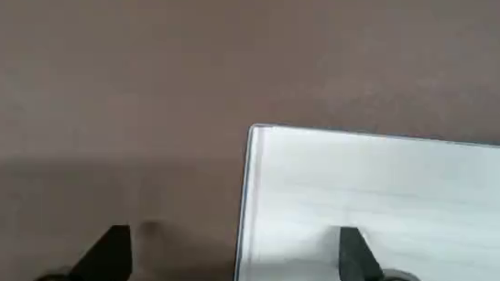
The horizontal offset in the image from the tool tip to the notebook is 9 cm right.
In the camera picture, the jaws need to travel toward the notebook by going up.
